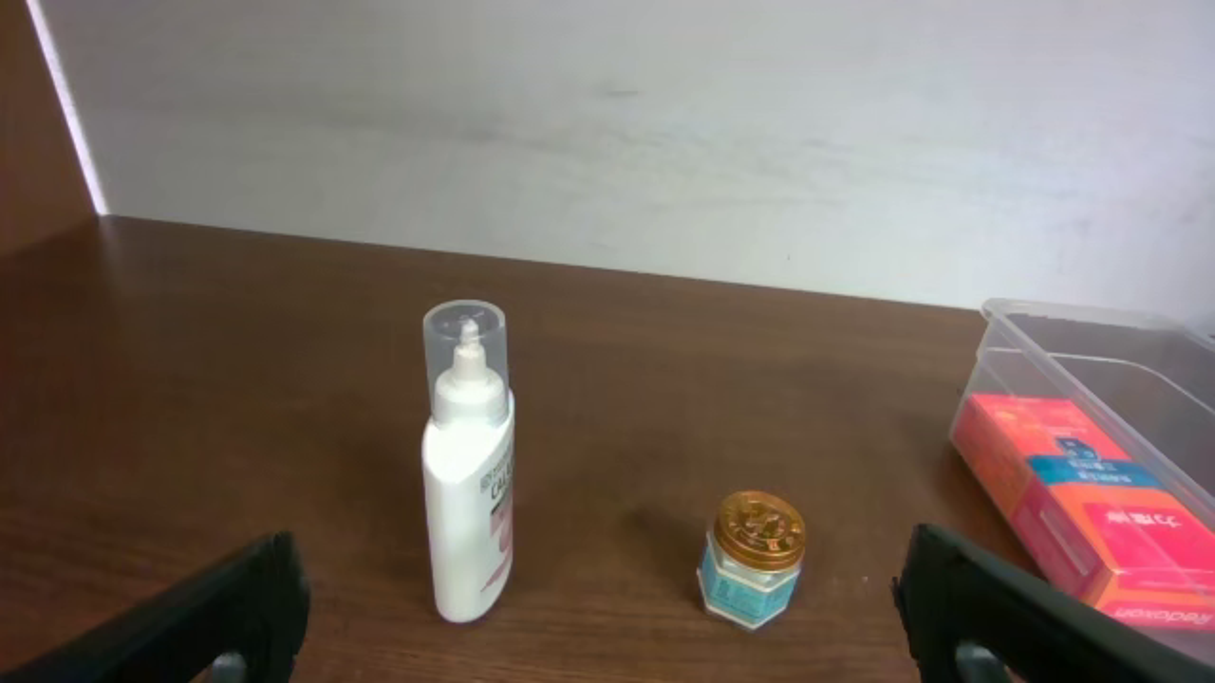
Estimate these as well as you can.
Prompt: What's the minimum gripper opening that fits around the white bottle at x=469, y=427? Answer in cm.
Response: 3.4 centimeters

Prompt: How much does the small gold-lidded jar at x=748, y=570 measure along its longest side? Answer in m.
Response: 0.059 meters

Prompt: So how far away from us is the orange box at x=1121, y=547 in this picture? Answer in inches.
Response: 11.2 inches

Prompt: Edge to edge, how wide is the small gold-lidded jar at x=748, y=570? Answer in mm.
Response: 41 millimeters

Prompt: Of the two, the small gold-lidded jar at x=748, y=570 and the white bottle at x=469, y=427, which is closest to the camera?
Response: The white bottle

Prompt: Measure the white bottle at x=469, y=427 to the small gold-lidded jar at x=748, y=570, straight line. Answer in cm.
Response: 13.4 centimeters

